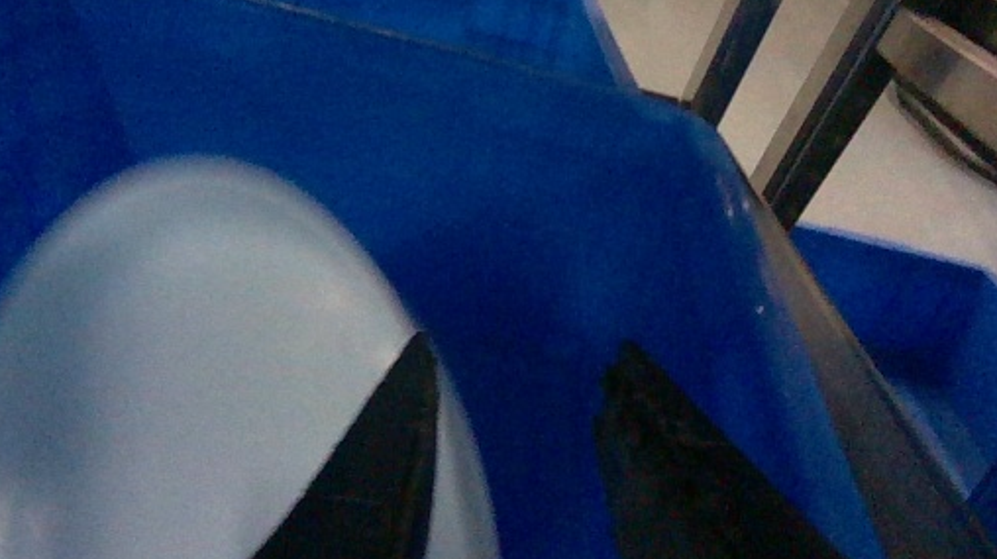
fingertips to the tray at pixel (181, 403), full move in tool frame pls
Use inches. A rough figure will do. Answer in a sentence.
=> 3 inches left, 3 inches down and 2 inches forward to get there.
